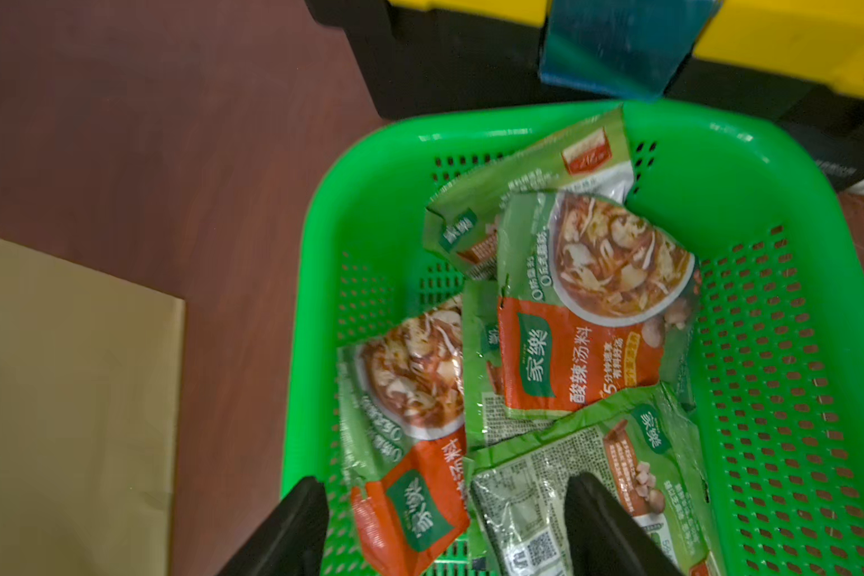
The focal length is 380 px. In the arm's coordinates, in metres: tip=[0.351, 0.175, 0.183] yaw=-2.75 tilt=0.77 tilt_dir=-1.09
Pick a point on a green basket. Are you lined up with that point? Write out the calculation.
Green basket: pixel (834, 533)
Spot straight below the gripper: (471, 451)
Offset right in the image ≈ 0.167 m
Offset up in the image ≈ -0.027 m
Image right, in the arm's axes = (cos(yaw), sin(yaw)) = (cos(-2.75), sin(-2.75)) = (-0.924, -0.382)
Image up, in the arm's axes = (-sin(yaw), cos(yaw)) = (0.382, -0.924)
Move = offset right × image right + offset up × image up = 0.167 × (-0.924, -0.382) + (-0.027) × (0.382, -0.924) = (-0.165, -0.039) m
Goal = tip + move = (0.351, 0.175) + (-0.165, -0.039) = (0.186, 0.136) m
Length of the move = √((-0.165)² + (-0.039)²) = 0.170 m
Lined up (within 0.02 m)? 0.170 ≥ 0.02, so no
